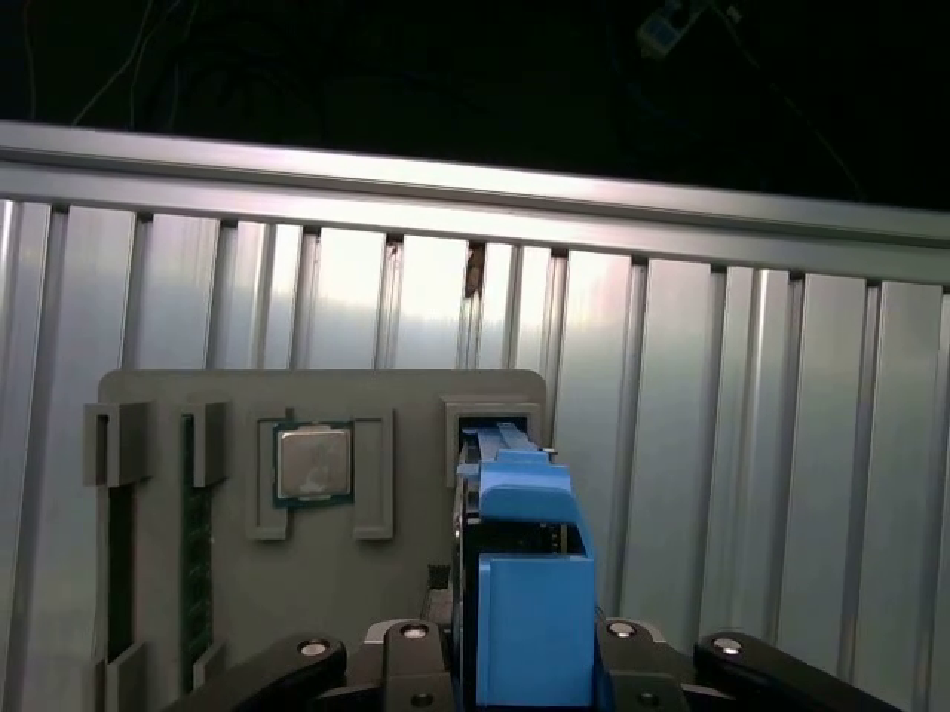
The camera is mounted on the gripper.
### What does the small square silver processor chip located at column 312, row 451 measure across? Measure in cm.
3.2 centimetres.

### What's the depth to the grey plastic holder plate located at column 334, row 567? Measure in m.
0.270 metres.

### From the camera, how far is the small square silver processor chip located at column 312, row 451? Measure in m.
0.263 metres.

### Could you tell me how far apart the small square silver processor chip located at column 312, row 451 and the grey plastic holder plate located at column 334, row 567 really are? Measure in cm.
5.6 centimetres.

